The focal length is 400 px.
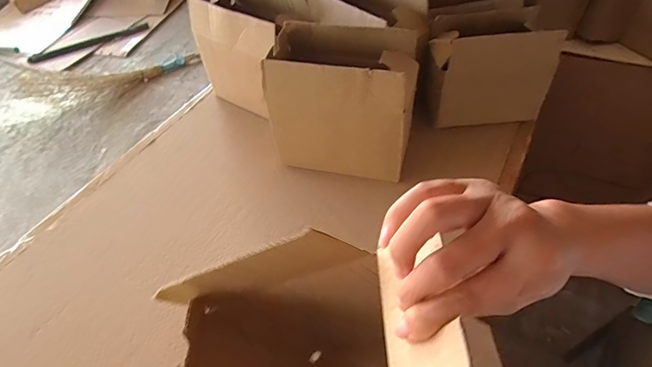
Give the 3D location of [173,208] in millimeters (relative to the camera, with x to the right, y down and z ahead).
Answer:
(-275, 45, 724)

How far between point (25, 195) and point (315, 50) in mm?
1787

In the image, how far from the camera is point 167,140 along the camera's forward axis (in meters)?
0.808

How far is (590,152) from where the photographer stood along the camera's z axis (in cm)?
108.0

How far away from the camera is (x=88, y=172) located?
191.6cm

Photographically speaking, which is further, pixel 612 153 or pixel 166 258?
pixel 612 153

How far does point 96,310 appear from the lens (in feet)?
1.980

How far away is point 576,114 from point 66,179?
2.054 m

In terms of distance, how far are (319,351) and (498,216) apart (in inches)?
14.38

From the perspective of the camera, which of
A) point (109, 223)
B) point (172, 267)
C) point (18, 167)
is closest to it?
point (172, 267)

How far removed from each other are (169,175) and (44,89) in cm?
187.5

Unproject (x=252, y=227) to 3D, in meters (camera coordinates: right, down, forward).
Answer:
(-0.117, 0.070, 0.640)

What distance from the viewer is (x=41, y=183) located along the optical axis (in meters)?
1.875

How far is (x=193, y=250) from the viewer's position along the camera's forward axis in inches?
24.85

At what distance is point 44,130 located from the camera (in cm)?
215.2

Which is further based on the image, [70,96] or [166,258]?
[70,96]

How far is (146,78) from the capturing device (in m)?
2.382

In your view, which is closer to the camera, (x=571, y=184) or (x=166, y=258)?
(x=166, y=258)

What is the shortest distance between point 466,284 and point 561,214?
0.109 metres

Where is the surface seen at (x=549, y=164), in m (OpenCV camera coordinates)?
(0.636, -0.054, 1.141)

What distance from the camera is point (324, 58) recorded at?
713mm

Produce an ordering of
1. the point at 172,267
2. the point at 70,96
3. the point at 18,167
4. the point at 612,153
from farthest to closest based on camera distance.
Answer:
the point at 70,96 → the point at 18,167 → the point at 612,153 → the point at 172,267

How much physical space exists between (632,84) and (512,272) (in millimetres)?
1027
